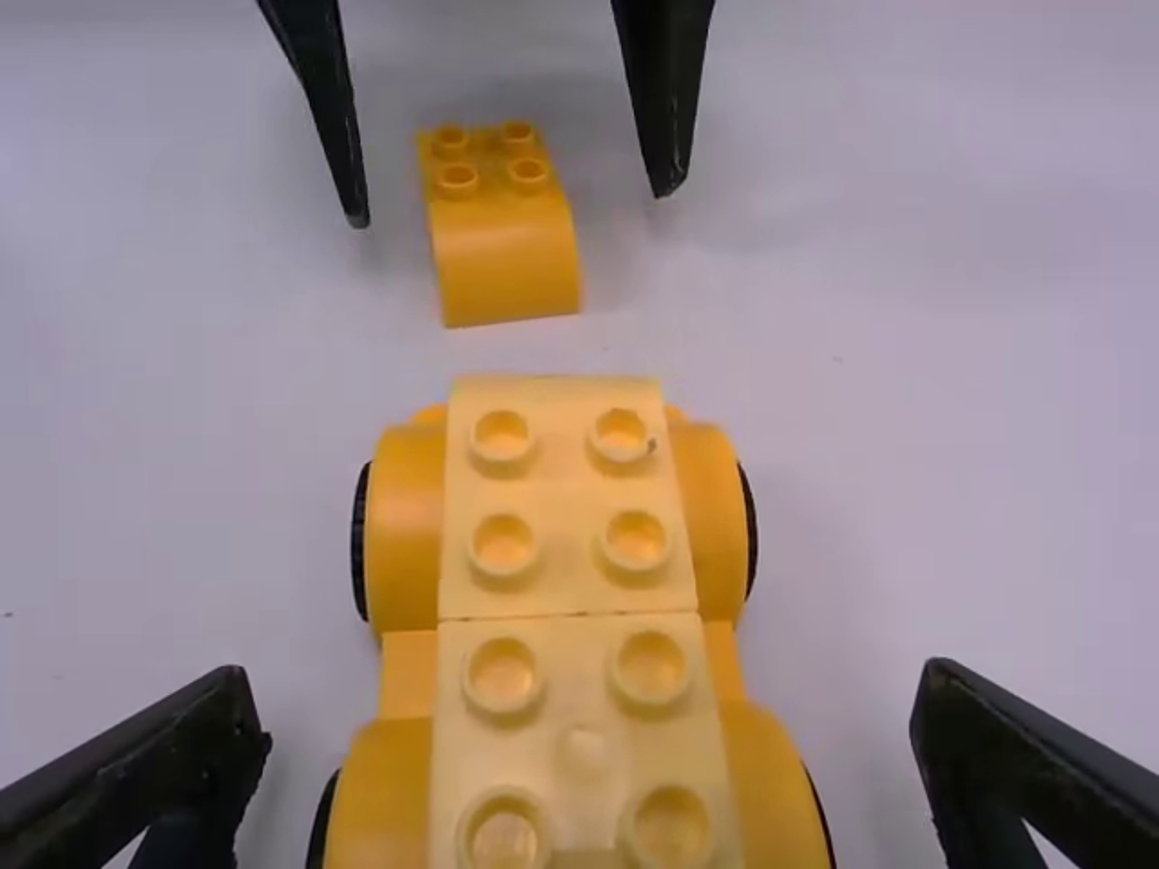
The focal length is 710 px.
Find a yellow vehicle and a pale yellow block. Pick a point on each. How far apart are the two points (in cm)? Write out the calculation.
Yellow vehicle: pixel (553, 534), depth ~ 9.1 cm
Pale yellow block: pixel (576, 725), depth ~ 7.8 cm
Gap in the image plane ~ 2.0 cm
Depth gap = 9.1 - 7.8 = 1.3 cm
Distance = sqrt(gap in the image plane**2 + depth gap**2) = sqrt(2.0**2 + 1.3**2) = 2.4 cm
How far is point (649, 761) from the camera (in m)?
0.076
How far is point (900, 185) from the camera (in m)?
0.214
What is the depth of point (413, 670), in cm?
9.6
